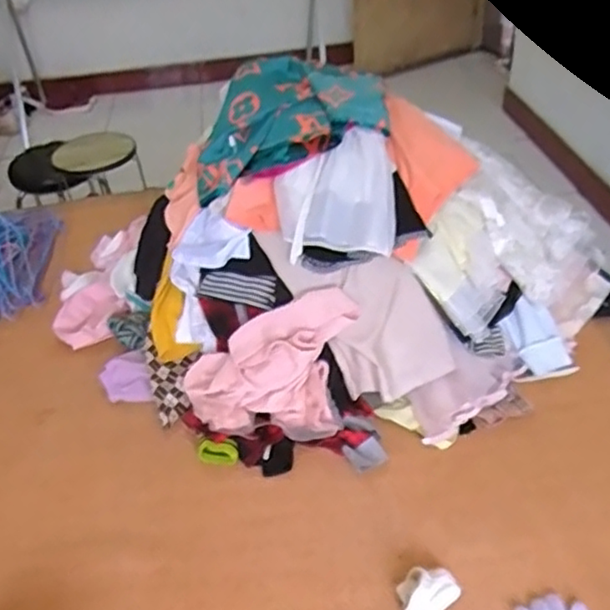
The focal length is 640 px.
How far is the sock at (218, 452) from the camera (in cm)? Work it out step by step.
Endpoints: (197, 451), (238, 452)
Actual span ~ 7.2 cm
Span in pixels = sqrt((238 - 197)**2 + (452 - 451)**2) = 41 px
Depth = focal length * actual span / span in pixels = 640 * 7.2 / 41 = 112.4 cm
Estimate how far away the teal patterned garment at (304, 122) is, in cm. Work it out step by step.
Endpoints: (198, 157), (382, 85)
Actual span ~ 39.3 cm
Span in pixels = sqrt((382 - 198)**2 + (157 - 85)**2) = 198 px
Depth = focal length * actual span / span in pixels = 640 * 39.3 / 198 = 127.0 cm
